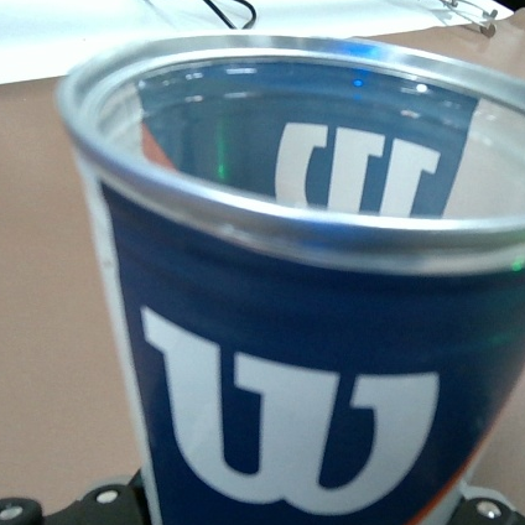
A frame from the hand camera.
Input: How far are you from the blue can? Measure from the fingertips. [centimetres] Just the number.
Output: 12.2
